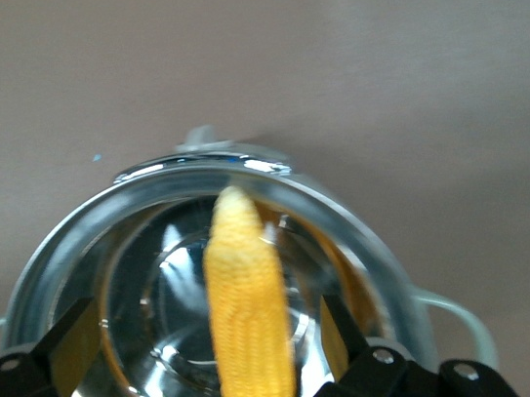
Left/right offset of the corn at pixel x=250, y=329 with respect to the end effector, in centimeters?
1.8cm to the right.
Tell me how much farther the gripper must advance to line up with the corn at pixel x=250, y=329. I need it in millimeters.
Roughly 18mm.
